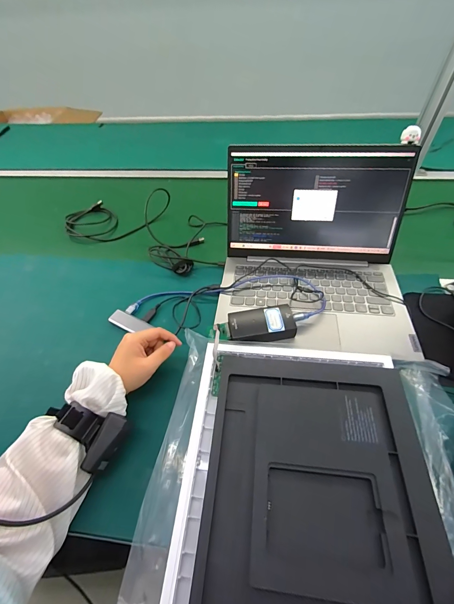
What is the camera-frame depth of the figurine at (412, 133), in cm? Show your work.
Edges: (400, 136), (421, 135)
Real size across the line of sight ≈ 3.4 cm
Size in the image = √((421 − 400)² + (136 − 135)²) = 21 px
Focal length ≈ 290 px
Distance = focal length × real size / size in the image = 290 × 3.4 / 21 = 47.0 cm
